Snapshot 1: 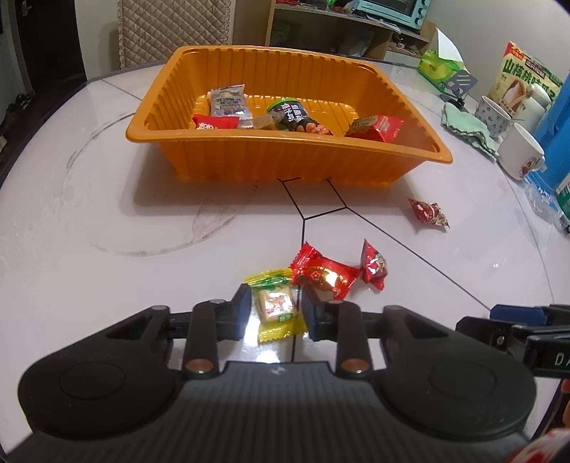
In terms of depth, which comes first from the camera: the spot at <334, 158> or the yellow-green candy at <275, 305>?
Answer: The closer one is the yellow-green candy at <275, 305>.
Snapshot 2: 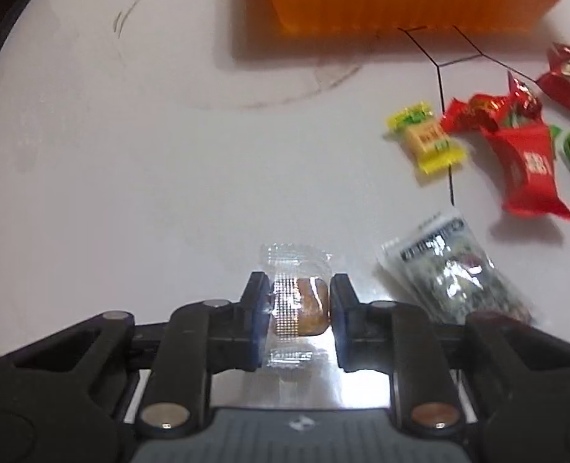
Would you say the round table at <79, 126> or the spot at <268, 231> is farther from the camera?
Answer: The round table at <79, 126> lies farther out.
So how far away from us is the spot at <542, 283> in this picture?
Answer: Maybe 224 millimeters.
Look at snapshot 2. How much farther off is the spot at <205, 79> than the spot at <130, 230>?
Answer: The spot at <205, 79> is 56 millimeters farther back.
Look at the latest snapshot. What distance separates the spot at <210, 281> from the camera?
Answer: Around 232 millimeters.
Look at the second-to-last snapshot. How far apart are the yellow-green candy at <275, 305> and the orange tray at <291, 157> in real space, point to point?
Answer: About 115 millimeters apart.
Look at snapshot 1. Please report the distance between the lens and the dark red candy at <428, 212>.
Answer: Around 227 millimeters.
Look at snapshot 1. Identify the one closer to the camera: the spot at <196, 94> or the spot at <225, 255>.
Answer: The spot at <225, 255>, it seems.
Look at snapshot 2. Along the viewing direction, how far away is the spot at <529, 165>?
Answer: I'd say 224 millimeters.
